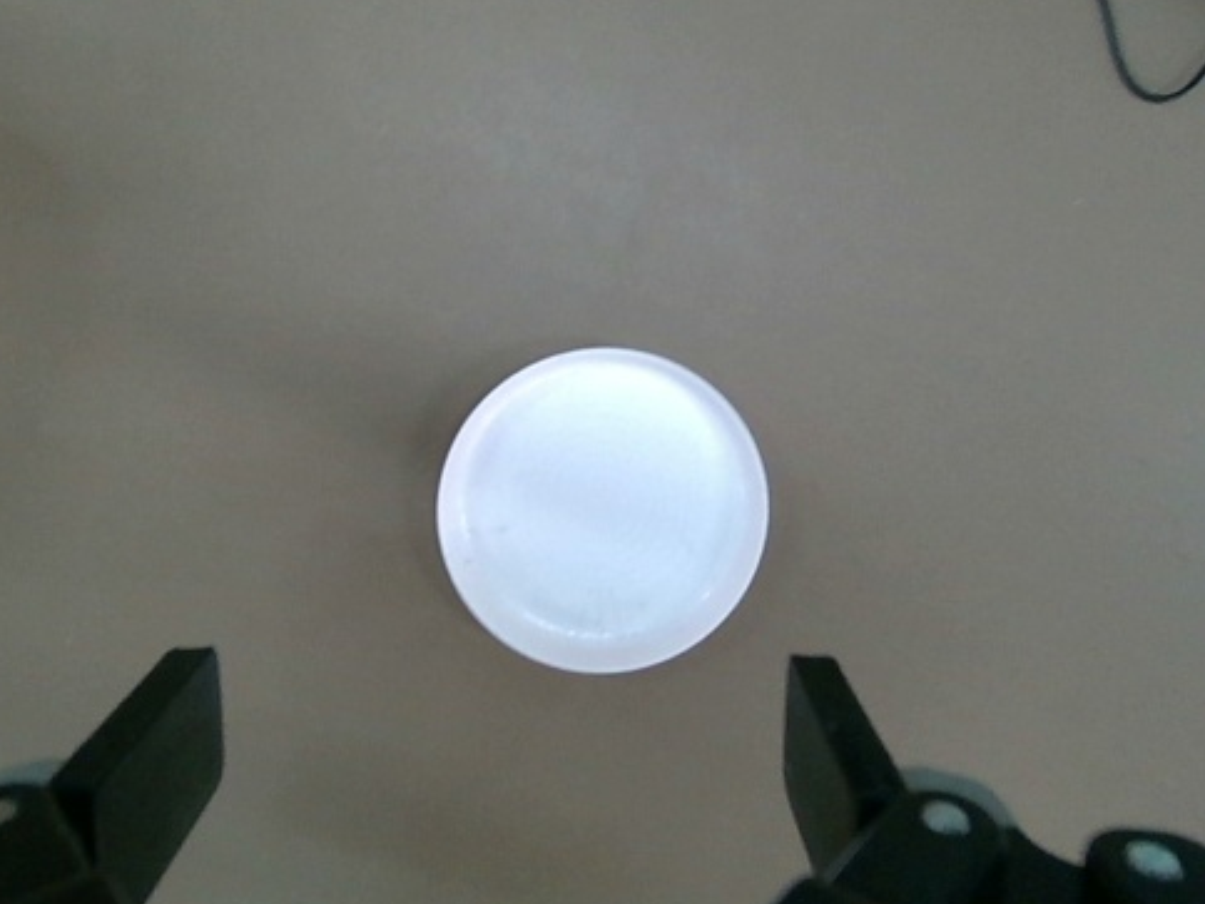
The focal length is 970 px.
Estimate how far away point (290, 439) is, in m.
0.553
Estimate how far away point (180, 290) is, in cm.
54.7
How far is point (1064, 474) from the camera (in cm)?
55.9
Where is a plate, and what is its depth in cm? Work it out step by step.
Location: (606, 486)
Endpoints: (439, 510), (768, 510)
Span in pixels = 768 - 439 = 329 px
Actual span ≈ 18.5 cm
Distance = focal length × actual span / span in pixels = 970 × 18.5 / 329 = 54.5 cm
